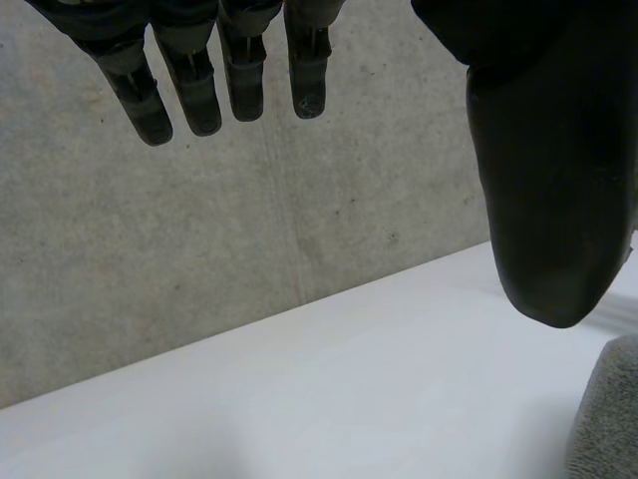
Between the spot at [320, 247] and the spot at [143, 179], the one that lies farther from the camera is the spot at [320, 247].
Measured from the camera, the spot at [119, 342] is 0.62 m away.
The spot at [302, 287] has a depth from the camera of 0.74 m.
